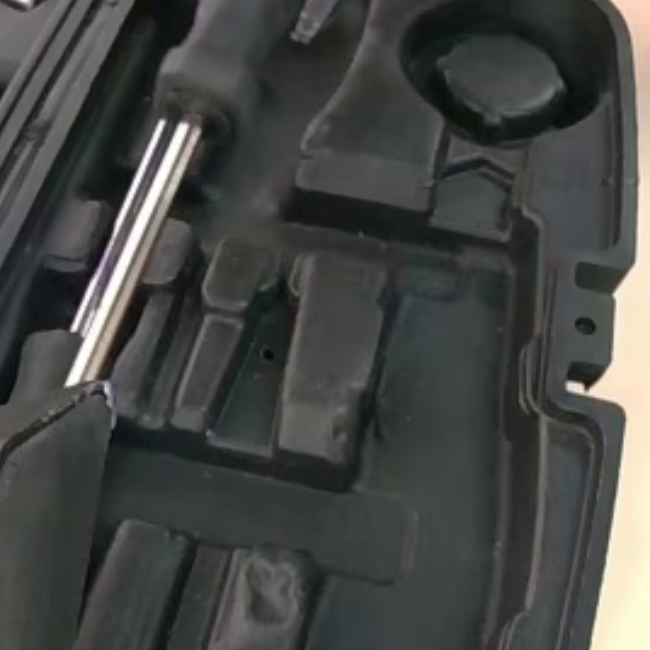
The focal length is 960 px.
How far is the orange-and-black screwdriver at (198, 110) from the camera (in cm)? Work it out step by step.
Real size ~ 1.8 cm
Edge pixels: (160, 94), (236, 127)
Apparent size = sqrt((236 - 160)**2 + (127 - 94)**2) = 83 px
Depth = focal length * real size / apparent size = 960 * 1.8 / 83 = 20.8 cm
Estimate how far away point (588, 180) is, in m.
0.240
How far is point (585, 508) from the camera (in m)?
0.192
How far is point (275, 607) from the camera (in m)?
0.184
